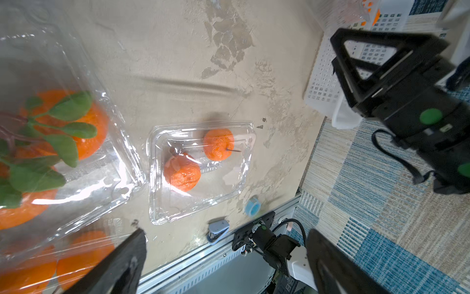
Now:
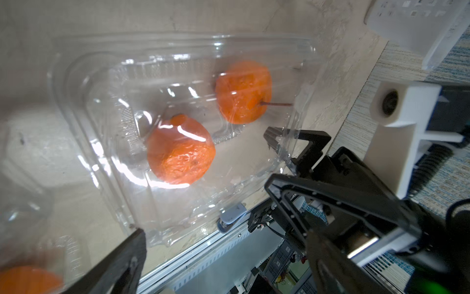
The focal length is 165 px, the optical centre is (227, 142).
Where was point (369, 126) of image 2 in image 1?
[328, 165]
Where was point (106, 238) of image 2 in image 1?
[135, 228]
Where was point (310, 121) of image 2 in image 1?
[276, 159]
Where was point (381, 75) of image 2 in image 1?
[330, 128]
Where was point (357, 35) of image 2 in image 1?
[299, 106]
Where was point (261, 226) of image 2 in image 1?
[245, 251]
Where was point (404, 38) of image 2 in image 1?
[321, 111]
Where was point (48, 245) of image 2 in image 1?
[107, 224]
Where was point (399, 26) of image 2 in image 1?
[318, 104]
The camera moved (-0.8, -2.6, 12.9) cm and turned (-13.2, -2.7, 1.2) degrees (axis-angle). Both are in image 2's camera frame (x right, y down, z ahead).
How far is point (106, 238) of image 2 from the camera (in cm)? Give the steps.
In image 1: (135, 228)
Lens distortion: small, but non-square pixels can throw off triangulation
Depth ≈ 17.4 cm
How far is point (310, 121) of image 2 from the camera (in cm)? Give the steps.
In image 1: (276, 159)
Lens distortion: small
Without the rotation = (276, 159) rotated by (13.2, 2.7, -1.2) degrees = (285, 120)
Shift in x = 285 - 310 = -25 px
Pixels from centre = 285 - 227 = 58 px
Depth = (focal length · move right - pixels from centre · move ahead) / shift = (165 · (-0.8) - 58 · 12.9) / (-25) = (-132 - 748.2) / (-25) = -880.2 / (-25) = 35.2 cm
